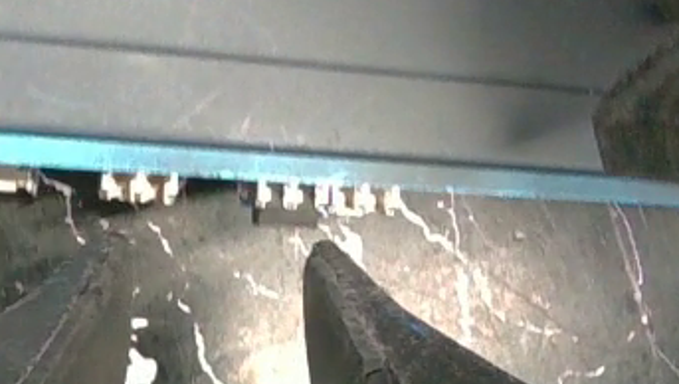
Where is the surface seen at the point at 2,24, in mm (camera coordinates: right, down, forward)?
(-56, -28, 135)

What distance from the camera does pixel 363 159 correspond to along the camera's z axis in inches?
6.16

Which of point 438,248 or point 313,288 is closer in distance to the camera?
point 313,288

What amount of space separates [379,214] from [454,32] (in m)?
0.056

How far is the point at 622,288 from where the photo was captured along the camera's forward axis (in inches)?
8.88

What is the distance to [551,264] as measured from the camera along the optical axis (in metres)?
0.219

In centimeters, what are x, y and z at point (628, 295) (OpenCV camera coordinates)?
(7.1, 2.6, 22.6)

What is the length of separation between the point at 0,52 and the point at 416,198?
0.106 m

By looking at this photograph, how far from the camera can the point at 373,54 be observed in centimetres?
15.7

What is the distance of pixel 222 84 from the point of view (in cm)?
14.8

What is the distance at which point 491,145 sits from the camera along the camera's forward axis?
165mm

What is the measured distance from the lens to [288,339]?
19.7cm

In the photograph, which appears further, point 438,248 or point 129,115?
point 438,248

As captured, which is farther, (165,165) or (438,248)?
(438,248)

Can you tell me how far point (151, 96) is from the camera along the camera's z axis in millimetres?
143

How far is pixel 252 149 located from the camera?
0.491ft

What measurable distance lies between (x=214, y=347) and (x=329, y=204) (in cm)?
4.1

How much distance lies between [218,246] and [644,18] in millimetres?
100

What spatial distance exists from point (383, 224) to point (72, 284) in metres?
0.102

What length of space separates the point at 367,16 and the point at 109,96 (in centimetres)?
4.9

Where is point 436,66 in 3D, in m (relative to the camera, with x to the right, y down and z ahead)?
(0.017, -0.023, 0.161)
